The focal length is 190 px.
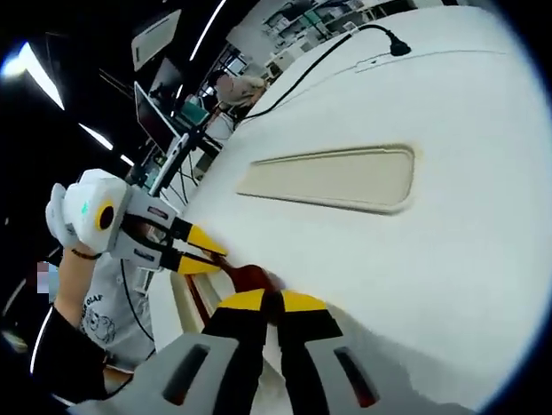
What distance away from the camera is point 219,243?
0.234m

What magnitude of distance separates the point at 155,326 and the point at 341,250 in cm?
38.5

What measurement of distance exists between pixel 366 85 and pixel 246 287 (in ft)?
0.890

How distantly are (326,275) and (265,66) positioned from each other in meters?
3.626

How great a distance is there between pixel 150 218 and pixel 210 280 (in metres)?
0.101

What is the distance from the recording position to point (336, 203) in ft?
0.442

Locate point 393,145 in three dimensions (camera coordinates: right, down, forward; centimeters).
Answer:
(8.9, -4.7, 11.6)

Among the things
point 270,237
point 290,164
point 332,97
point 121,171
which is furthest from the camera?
point 121,171

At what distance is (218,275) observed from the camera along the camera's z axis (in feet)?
0.641

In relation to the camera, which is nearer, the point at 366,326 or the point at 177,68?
the point at 366,326

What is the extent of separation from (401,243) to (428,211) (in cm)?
2.5

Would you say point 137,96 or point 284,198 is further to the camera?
point 137,96

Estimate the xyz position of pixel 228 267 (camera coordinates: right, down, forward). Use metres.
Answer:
(-0.049, 0.062, 0.185)

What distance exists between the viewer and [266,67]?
104.83 inches

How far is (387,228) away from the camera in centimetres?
9.7

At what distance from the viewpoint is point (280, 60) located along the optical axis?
2383 millimetres

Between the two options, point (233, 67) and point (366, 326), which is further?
point (233, 67)

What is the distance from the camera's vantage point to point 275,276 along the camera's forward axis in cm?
14.0

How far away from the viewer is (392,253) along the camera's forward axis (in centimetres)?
8.7

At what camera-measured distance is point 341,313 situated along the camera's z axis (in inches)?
3.53

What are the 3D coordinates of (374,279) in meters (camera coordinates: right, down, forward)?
(0.054, 0.039, 0.087)

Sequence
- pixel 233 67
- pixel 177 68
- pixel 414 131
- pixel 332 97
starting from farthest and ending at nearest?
pixel 233 67 > pixel 177 68 > pixel 332 97 > pixel 414 131

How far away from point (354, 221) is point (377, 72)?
0.231 meters
